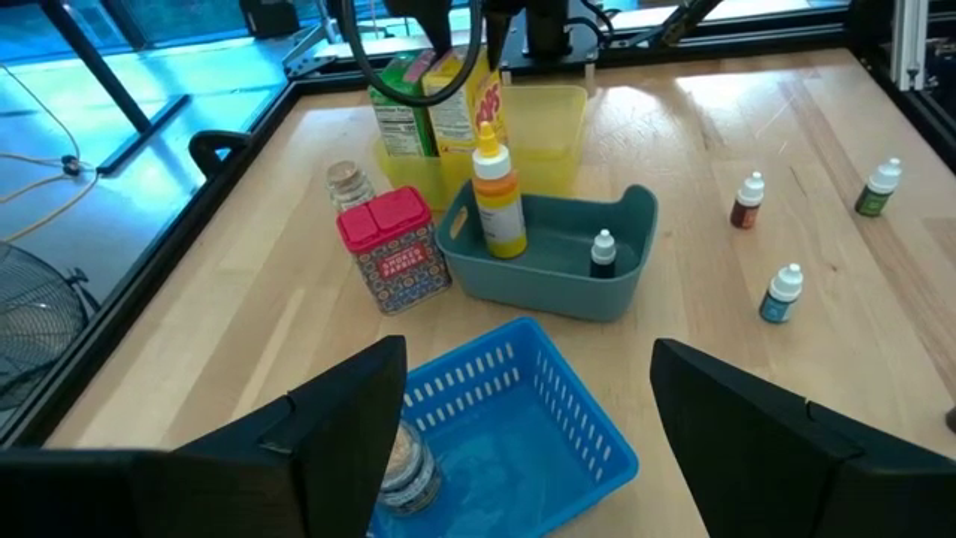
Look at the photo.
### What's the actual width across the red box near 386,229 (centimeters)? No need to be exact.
It's about 6 cm across.

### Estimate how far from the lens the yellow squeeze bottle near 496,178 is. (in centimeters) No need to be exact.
I'd estimate 36 cm.

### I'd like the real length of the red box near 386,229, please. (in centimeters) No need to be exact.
It comes to about 9 cm.

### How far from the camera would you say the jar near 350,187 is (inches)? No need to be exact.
Approximately 17 in.

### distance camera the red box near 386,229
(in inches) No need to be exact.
Estimated at 14 in.

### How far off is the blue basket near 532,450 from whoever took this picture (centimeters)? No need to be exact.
Roughly 30 cm from the viewpoint.

